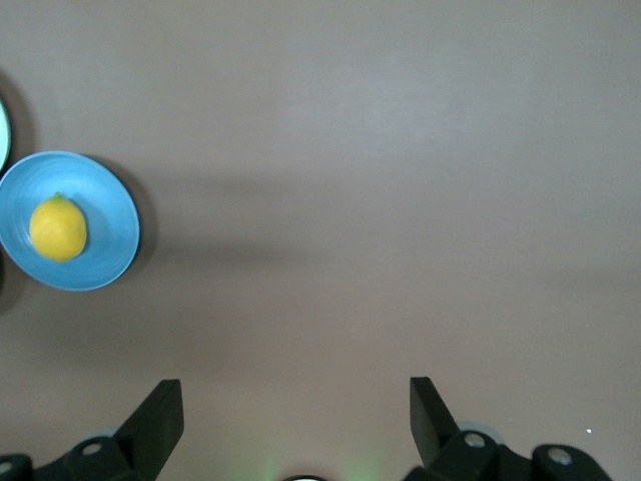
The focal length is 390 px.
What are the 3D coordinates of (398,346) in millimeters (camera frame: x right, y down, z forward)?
(118, 164, 610)

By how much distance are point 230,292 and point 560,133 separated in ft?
1.711

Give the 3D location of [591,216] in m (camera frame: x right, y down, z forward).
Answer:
(0.391, -0.037, 0.560)

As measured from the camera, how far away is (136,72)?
509 mm

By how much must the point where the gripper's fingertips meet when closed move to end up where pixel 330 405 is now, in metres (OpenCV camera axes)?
(0.022, 0.209, 0.473)

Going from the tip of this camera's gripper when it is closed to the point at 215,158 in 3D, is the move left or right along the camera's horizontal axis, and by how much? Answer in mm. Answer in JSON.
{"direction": "left", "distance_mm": 138}

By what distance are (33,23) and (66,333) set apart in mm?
438

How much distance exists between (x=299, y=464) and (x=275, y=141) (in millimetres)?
540

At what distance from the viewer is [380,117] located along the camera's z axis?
52.4 centimetres

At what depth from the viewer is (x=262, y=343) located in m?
0.608

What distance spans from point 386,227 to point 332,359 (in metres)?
0.227

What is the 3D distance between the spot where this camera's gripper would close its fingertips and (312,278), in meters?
0.417

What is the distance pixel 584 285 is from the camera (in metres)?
0.586

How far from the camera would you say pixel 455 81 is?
0.513 m

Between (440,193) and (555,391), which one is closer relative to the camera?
(440,193)

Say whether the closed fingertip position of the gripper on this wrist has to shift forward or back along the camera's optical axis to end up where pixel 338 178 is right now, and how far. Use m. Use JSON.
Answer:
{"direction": "forward", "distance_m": 0.381}

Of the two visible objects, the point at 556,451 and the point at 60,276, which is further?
the point at 60,276

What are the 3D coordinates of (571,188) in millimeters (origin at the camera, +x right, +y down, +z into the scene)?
(355, -76, 549)

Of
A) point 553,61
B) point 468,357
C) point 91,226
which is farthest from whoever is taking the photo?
point 468,357

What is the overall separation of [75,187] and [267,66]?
31.5 cm

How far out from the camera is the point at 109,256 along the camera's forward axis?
0.557m

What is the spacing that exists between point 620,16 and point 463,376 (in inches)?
21.46

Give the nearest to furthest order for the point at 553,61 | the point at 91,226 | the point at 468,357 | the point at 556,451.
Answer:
the point at 556,451
the point at 553,61
the point at 91,226
the point at 468,357

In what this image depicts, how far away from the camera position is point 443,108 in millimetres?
522

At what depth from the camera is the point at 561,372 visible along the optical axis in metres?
0.623

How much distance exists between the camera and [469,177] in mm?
545

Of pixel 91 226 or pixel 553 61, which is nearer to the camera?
pixel 553 61
